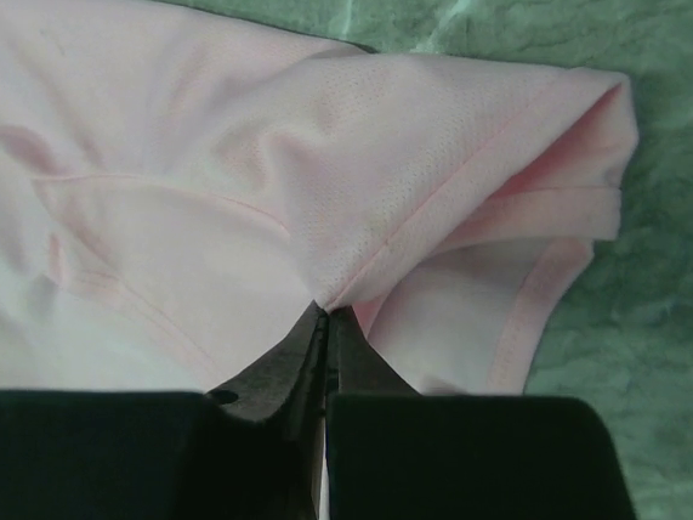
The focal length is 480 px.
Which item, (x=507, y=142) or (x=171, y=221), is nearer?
(x=507, y=142)

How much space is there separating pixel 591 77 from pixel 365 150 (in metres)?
0.066

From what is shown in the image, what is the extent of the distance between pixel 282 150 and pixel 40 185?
0.438 feet

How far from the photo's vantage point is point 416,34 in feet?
0.478

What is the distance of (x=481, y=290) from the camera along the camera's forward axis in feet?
0.538

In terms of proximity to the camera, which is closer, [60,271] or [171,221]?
[171,221]

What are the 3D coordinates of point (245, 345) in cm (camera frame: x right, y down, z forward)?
(-4.5, 3.8, 21.3)

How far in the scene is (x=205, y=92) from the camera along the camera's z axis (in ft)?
0.579

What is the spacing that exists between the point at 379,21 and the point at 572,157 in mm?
73

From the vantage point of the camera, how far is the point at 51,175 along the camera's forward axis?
0.217 m

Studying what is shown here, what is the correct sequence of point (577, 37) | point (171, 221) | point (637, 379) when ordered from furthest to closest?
point (171, 221), point (637, 379), point (577, 37)

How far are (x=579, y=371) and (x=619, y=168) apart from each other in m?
0.069

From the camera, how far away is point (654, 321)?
146 millimetres

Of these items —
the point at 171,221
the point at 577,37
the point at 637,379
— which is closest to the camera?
the point at 577,37

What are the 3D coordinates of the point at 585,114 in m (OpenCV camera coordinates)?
(0.066, -0.040, 0.130)

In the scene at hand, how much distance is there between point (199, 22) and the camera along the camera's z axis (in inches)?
6.69

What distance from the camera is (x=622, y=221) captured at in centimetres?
14.1

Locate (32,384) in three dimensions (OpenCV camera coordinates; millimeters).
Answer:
(-184, 73, 279)

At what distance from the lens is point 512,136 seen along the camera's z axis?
13.1 cm

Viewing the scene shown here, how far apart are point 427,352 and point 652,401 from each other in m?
0.075

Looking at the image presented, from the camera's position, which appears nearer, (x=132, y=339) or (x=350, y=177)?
(x=350, y=177)

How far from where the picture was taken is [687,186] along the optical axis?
0.131 meters
